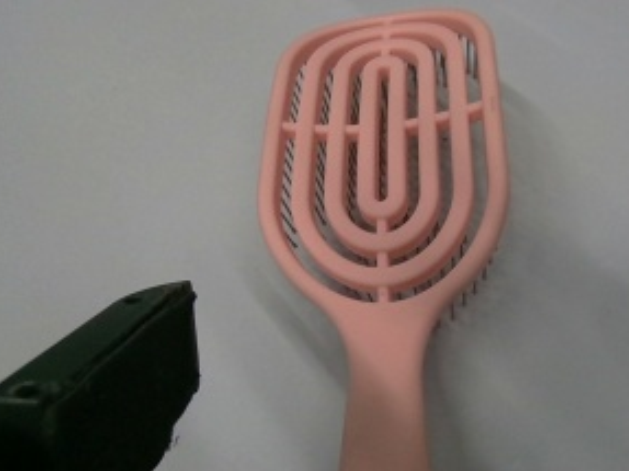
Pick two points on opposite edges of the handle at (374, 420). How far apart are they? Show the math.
Real span ~ 2.0 cm
Edges: (345, 420), (424, 420)
Span in the image = 424 - 345 = 79 px
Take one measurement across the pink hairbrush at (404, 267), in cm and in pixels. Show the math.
Real span ~ 5.6 cm
Edges: (281, 267), (485, 267)
Span in the image = 485 - 281 = 204 px
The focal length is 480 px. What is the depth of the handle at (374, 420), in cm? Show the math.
Distance = focal length * real span / span in the image = 480 * 2.0 / 79 = 12.2 cm
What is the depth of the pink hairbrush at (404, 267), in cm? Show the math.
Distance = focal length * real span / span in the image = 480 * 5.6 / 204 = 13.2 cm
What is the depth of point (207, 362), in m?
0.155
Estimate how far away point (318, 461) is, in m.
0.140
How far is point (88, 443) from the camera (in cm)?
6.0
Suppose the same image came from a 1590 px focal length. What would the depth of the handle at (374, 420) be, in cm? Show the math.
Distance = focal length * real span / span in the image = 1590 * 2.0 / 79 = 40.3 cm
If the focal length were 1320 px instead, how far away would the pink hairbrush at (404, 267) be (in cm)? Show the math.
Distance = focal length * real span / span in the image = 1320 * 5.6 / 204 = 36.2 cm
